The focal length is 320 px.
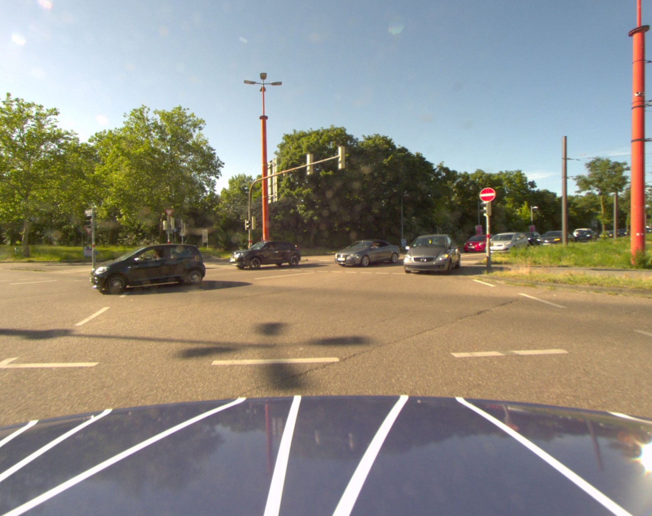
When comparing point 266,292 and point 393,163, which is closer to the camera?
point 266,292

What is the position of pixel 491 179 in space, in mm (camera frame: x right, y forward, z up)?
(24845, 49894, 12057)

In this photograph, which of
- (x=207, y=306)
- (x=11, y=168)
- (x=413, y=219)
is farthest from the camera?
(x=413, y=219)

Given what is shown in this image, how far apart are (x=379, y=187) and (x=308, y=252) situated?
19033 mm

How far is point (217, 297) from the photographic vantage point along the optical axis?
8.84 m

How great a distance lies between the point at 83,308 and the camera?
25.0ft

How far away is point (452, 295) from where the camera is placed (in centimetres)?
883

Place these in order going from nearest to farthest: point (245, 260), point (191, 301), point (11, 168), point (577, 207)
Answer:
point (191, 301) < point (245, 260) < point (11, 168) < point (577, 207)

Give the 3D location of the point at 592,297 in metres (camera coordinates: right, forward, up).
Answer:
(6.44, 8.42, -0.94)

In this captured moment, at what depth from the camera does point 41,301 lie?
8.64 metres

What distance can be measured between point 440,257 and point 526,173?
7130cm

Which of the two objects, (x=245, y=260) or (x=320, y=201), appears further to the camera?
(x=320, y=201)

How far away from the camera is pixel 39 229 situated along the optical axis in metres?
72.3

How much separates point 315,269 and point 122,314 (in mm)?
10409

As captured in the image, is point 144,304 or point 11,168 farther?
point 11,168

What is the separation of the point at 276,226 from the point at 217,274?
18455 millimetres

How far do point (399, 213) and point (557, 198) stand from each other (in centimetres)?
6856

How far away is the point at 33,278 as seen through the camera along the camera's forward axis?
47.4 ft

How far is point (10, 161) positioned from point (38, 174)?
1983 millimetres

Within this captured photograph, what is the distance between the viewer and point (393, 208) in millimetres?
36175

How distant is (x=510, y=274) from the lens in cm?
1129

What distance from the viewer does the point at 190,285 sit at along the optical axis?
34.4 feet

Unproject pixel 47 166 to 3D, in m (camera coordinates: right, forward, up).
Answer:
(-24.03, 24.70, 7.86)
